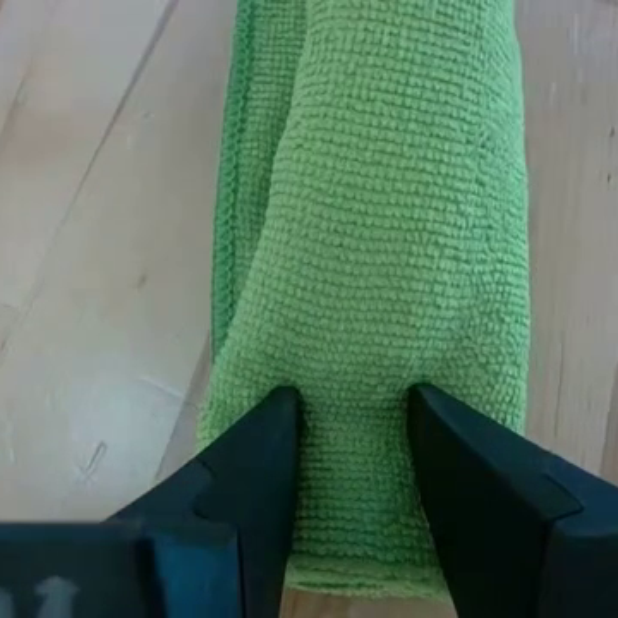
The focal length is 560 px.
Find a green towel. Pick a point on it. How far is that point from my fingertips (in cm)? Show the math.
Where the fingertips would meet: pixel (348, 411), depth: about 11.0 cm
Green towel: pixel (369, 285), depth: about 10.2 cm
Ahead = object depth - fingertip depth = 10.2 - 11.0 = -0.8 cm
Right of the fingertips: about 0.3 cm
Down from the fingertips: about -2.4 cm
Distance = sqrt(ahead^2 + right^2 + down^2) = sqrt((-0.8)^2 + 0.3^2 + (-2.4)^2) = 2.5 cm
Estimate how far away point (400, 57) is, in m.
0.105
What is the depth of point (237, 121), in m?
0.127
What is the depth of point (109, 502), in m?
0.116
